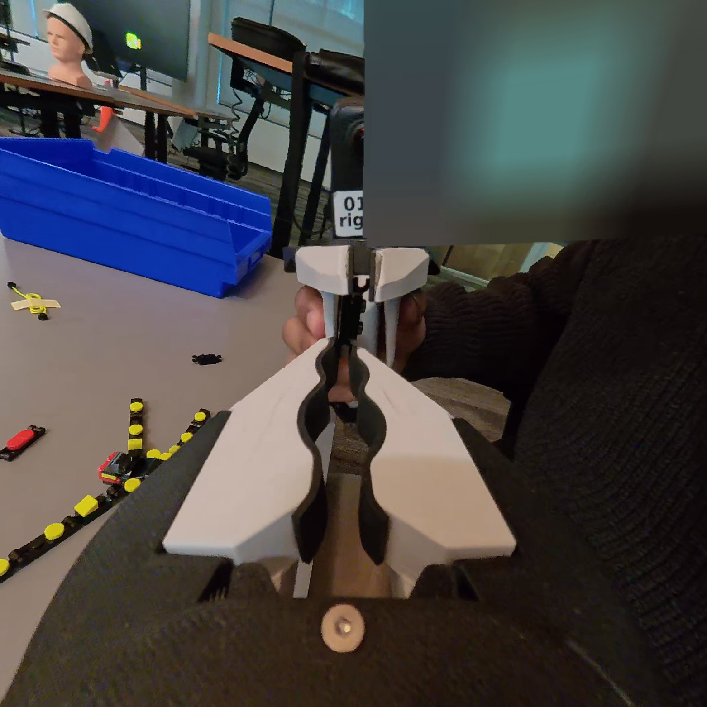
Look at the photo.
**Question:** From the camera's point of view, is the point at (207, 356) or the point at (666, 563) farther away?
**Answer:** point at (207, 356)

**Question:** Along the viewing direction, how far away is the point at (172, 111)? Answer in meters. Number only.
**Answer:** 3.225

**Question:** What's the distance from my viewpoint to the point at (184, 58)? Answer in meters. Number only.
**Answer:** 5.047

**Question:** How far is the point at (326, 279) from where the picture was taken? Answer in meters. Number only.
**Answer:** 0.139

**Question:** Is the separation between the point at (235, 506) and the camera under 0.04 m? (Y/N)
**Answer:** N

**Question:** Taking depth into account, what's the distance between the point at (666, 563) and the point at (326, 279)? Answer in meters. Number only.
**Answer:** 0.187

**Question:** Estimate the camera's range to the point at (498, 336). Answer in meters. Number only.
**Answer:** 0.340

